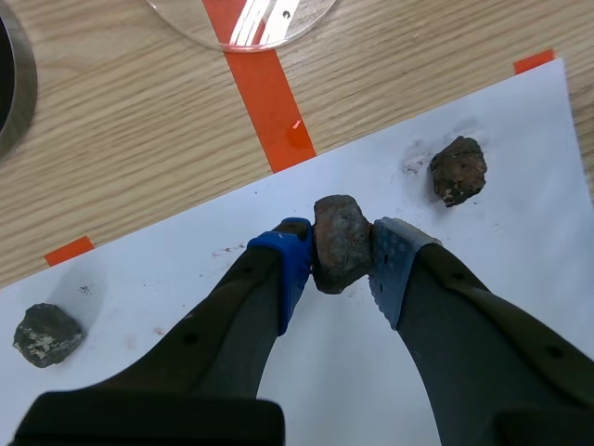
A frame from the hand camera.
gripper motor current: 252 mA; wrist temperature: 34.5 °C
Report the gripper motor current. 252 mA
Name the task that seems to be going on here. Picking up or placing small rock-like lumps
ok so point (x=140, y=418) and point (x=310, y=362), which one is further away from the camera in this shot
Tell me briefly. Point (x=310, y=362), I'd say.
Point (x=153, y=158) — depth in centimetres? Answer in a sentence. Point (x=153, y=158) sits about 14.9 cm away.
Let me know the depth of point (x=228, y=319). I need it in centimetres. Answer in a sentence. Its depth is about 8.1 cm.
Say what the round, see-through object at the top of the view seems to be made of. It seems to be made of clear glass or plastic.
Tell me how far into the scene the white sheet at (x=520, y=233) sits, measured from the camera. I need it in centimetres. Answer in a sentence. It's 17.1 cm away.
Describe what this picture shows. A gripper with blue-tipped fingers holds a dark, rock-like lump above a white sheet where two similar lumps lie, on a wood-grain surface with strips of orange-red tape and a clear round dish.
